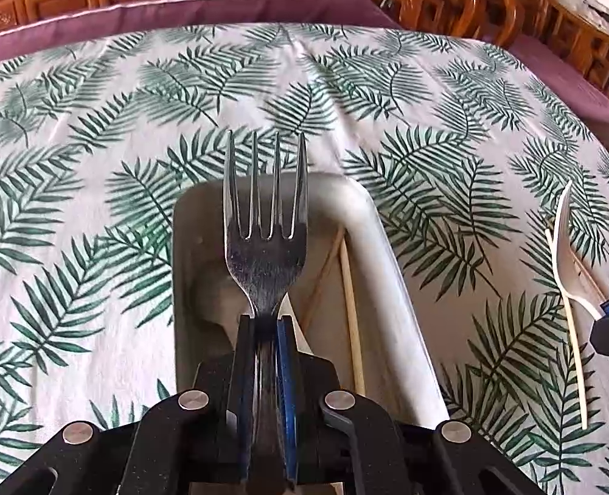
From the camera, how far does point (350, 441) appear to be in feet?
0.236

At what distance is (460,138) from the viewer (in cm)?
38.9

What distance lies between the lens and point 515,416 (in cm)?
21.1

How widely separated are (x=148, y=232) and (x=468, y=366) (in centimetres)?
24.9

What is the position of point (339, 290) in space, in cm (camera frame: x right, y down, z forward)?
(2.4, 2.9, 25.1)

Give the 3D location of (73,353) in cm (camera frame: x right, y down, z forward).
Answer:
(-14.5, 6.9, 19.8)

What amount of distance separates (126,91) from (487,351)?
44.1cm

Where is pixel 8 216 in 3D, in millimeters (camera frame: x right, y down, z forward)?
(-253, -25, 248)

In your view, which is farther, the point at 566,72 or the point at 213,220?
the point at 566,72

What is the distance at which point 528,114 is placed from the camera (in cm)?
47.1

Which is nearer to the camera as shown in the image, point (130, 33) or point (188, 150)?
point (188, 150)

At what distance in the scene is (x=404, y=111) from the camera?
0.405m

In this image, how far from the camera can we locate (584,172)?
405mm

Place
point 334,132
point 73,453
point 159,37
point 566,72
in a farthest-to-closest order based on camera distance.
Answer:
point 566,72, point 159,37, point 334,132, point 73,453

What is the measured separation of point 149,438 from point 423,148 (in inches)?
14.42

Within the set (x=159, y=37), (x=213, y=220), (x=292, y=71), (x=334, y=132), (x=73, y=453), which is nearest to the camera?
(x=73, y=453)

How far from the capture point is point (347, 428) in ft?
0.247

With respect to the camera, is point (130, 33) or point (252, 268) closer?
point (252, 268)

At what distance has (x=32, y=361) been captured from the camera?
0.187 metres

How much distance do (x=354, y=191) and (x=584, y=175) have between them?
1.289 ft

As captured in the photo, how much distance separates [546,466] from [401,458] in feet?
0.746

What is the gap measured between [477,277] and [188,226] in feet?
0.721

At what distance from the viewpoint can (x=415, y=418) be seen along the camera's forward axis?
0.185m
